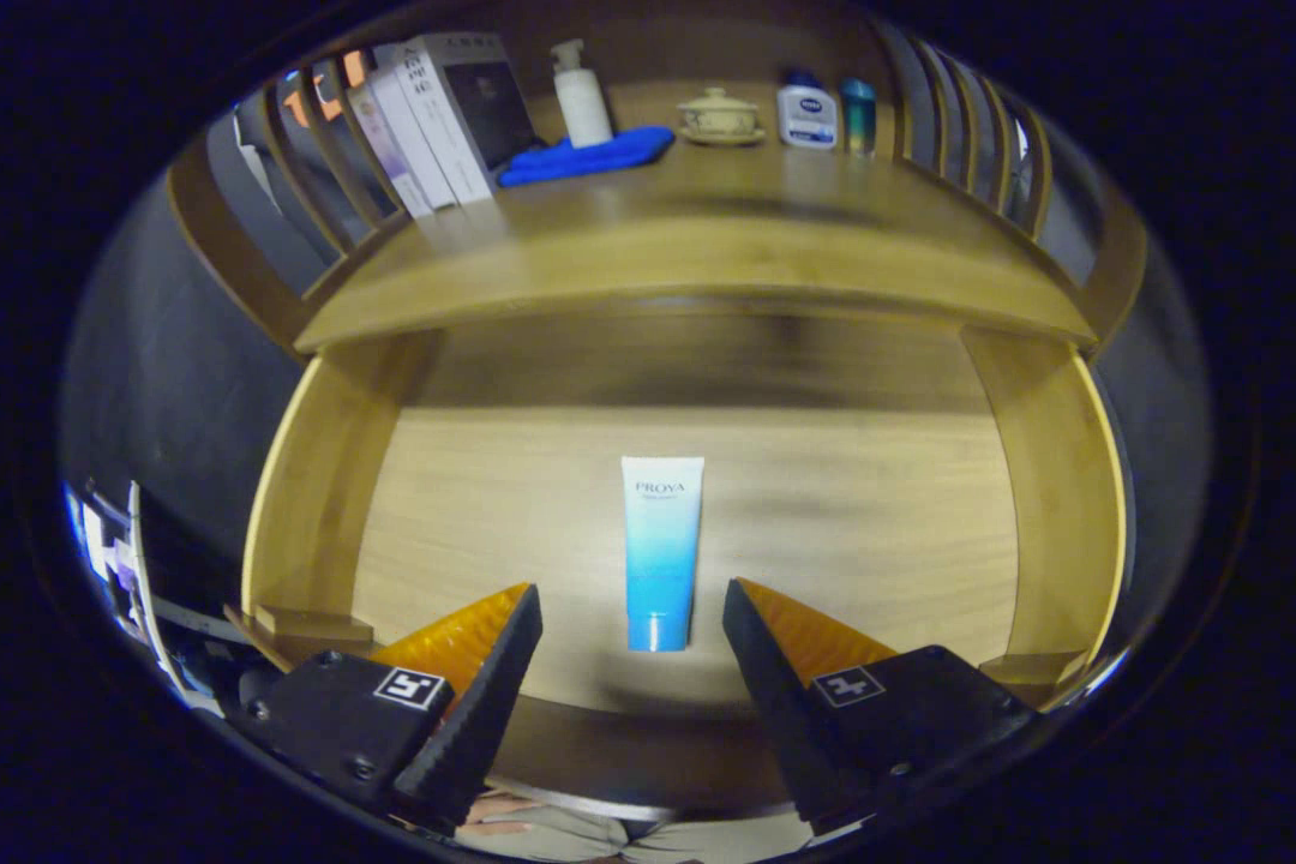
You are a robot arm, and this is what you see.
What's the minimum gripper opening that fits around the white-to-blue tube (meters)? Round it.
About 0.04 m
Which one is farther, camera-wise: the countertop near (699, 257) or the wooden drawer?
The wooden drawer
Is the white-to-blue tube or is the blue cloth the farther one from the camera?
The blue cloth
